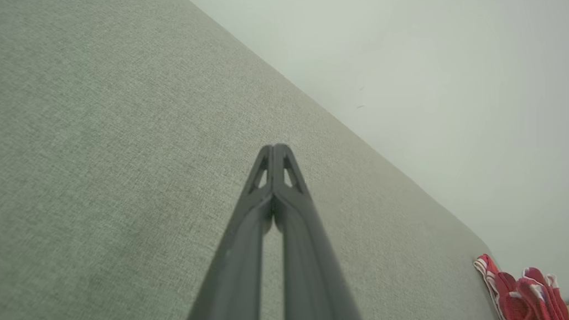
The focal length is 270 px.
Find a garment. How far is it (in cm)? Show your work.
Location: (524, 294)
Edges: (496, 309), (556, 280)
Span in pixels = sqrt((556 - 496)^2 + (309 - 280)^2) = 67 px
Actual span: about 9.2 cm
Depth = focal length * actual span / span in pixels = 270 * 9.2 / 67 = 37.1 cm
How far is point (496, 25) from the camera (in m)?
0.527
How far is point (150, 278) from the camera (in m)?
0.148
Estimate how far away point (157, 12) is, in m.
0.314
